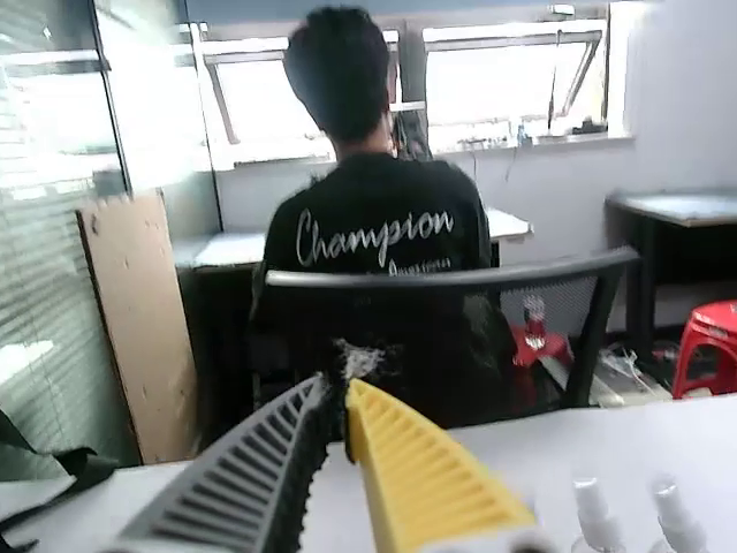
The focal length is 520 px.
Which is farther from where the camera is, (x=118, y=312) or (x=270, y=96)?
(x=270, y=96)

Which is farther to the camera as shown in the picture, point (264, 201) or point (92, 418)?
point (264, 201)

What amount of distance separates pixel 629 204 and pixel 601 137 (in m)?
0.33

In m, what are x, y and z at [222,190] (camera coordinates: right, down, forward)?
(-0.635, -0.371, 2.230)

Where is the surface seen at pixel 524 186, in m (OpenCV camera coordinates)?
(0.658, -0.389, 2.221)

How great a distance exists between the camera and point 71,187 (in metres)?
1.04

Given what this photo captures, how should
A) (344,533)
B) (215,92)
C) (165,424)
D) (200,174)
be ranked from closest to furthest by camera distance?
(344,533) → (165,424) → (200,174) → (215,92)

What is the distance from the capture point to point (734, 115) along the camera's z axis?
7.087 feet

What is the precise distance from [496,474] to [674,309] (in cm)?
191.0

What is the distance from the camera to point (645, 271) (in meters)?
1.98

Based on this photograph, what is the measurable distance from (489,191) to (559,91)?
1.757 ft

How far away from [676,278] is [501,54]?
45.96 inches

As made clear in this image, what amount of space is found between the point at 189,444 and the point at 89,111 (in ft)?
2.94

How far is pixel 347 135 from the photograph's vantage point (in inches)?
38.12

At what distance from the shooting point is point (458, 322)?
65.1cm

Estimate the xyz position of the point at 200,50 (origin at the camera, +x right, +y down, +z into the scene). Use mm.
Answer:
(-730, -976, 2241)

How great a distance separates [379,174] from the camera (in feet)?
3.22

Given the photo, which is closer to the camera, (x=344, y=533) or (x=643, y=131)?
(x=344, y=533)

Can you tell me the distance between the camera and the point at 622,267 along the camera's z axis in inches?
25.40

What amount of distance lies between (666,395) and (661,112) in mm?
1158

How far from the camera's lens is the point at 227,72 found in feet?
7.86

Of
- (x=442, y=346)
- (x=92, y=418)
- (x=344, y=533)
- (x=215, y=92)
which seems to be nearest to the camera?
(x=344, y=533)

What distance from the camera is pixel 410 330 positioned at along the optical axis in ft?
2.14
